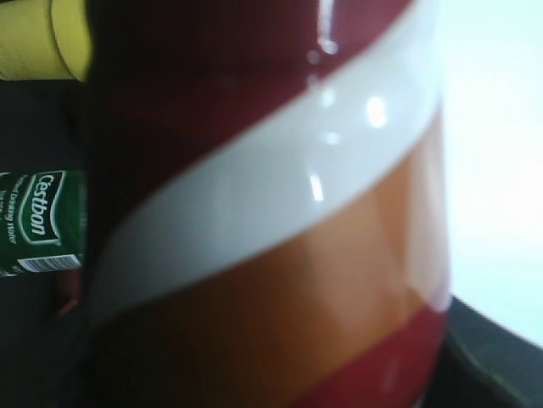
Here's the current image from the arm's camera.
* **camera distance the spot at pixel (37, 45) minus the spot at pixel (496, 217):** -12.4 centimetres.
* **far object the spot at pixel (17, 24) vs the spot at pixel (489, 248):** The spot at pixel (489, 248).
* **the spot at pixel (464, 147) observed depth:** 35.9 centimetres.
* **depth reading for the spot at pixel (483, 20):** 35.6 centimetres.
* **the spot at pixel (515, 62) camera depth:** 35.5 centimetres.
